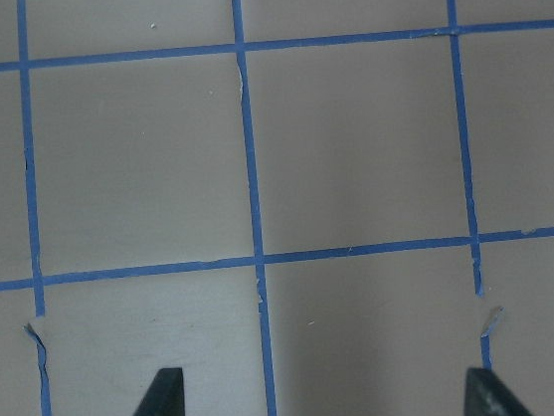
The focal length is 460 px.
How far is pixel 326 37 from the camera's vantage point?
521 millimetres

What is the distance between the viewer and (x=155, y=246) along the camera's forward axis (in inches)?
19.96

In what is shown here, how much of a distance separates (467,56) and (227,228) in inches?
13.22

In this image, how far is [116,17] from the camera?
0.520 metres

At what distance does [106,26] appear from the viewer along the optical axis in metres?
0.519

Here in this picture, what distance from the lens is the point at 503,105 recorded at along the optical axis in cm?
51.8

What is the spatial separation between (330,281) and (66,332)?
293mm

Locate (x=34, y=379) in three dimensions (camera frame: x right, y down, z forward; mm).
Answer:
(-262, 185, 499)

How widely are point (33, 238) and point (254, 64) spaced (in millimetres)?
309

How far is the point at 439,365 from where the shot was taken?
50.4 centimetres

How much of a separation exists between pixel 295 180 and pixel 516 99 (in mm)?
269

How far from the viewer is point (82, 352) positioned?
0.501 m

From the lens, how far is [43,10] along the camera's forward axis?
0.520 meters

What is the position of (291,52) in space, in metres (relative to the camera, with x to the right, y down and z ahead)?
(0.017, -0.176, 0.520)

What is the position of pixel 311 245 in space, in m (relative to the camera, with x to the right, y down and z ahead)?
(0.039, 0.041, 0.509)

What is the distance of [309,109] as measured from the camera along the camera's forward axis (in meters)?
0.517

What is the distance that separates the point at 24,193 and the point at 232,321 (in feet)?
0.877

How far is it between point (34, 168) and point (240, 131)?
0.229 meters
